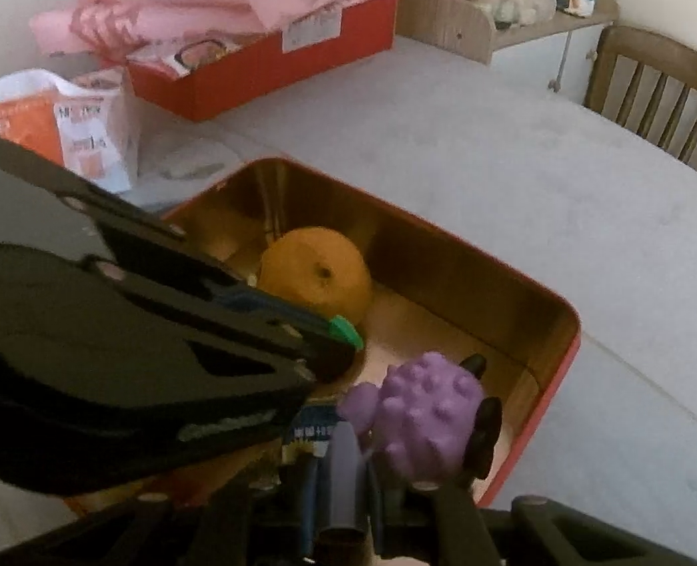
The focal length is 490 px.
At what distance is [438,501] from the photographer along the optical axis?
0.282 feet

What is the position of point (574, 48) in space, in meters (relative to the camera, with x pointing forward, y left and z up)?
(0.752, -0.398, 0.430)

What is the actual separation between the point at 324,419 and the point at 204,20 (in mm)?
264

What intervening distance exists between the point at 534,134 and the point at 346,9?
226mm

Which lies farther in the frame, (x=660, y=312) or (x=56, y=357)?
(x=660, y=312)

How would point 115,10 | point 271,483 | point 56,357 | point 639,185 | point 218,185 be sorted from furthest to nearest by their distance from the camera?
1. point 639,185
2. point 115,10
3. point 218,185
4. point 271,483
5. point 56,357

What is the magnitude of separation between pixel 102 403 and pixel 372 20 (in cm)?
54.1

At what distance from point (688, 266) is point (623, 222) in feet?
0.200

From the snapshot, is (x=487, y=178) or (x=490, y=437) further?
(x=487, y=178)

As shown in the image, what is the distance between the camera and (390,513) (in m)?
0.089

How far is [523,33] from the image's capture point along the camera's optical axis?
593 mm

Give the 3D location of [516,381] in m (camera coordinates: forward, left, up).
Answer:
(0.225, -0.080, -0.045)

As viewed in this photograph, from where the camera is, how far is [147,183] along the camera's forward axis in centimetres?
34.7

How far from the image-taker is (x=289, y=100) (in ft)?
1.458

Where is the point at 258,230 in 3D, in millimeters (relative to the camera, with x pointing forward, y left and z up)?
(278, 51, 30)

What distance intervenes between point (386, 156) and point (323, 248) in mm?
188

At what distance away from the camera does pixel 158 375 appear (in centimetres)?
7.1

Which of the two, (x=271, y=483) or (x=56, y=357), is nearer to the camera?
(x=56, y=357)

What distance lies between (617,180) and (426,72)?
0.767 ft

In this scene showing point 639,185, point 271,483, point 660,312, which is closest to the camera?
point 271,483

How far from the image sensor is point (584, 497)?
0.635ft

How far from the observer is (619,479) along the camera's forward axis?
0.199 m

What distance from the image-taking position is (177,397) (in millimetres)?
69
